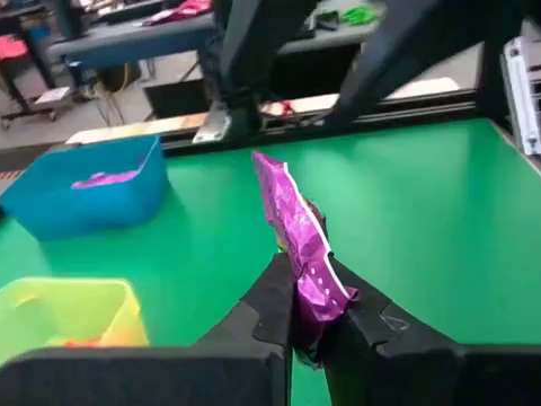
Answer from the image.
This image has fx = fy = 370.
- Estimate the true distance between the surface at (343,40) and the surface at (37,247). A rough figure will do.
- 70 centimeters
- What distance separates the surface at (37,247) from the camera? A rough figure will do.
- 46 centimeters
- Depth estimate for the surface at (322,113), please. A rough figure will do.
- 58 centimeters
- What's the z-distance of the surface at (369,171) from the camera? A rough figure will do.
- 46 centimeters
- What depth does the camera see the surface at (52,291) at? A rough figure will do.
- 30 centimeters
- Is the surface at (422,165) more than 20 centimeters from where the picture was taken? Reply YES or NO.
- YES
